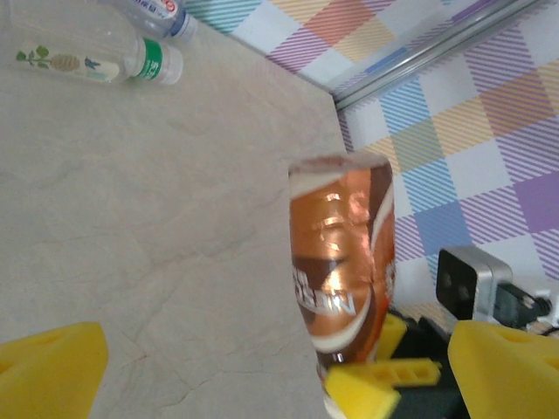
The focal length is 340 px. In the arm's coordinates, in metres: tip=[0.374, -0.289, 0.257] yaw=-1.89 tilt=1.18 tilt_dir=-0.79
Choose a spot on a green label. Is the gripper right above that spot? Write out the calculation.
Green label: pixel (154, 52)
Spot straight below the gripper: (16, 378)
Error right in the image ≈ 0.010 m
Error up in the image ≈ 0.290 m
Image right, in the arm's axes = (cos(yaw), sin(yaw)) = (cos(-1.89), sin(-1.89)) = (-0.314, -0.949)
Image up, in the arm's axes = (-sin(yaw), cos(yaw)) = (0.949, -0.314)
Move = error right × image right + error up × image up = 0.010 × (-0.314, -0.949) + 0.290 × (0.949, -0.314) = (0.272, -0.101) m
New position = tip + move = (0.374, -0.289) + (0.272, -0.101) = (0.646, -0.390) m
Distance to move = √(0.272² + (-0.101)²) = 0.290 m
Lined up (within 0.02 m)? 0.290 ≥ 0.02, so no
